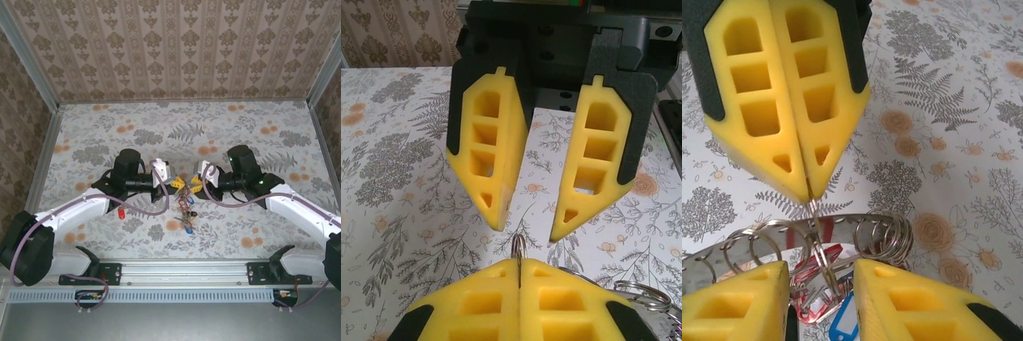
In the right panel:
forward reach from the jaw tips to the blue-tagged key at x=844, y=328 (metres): 0.082
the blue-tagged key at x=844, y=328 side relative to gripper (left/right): right
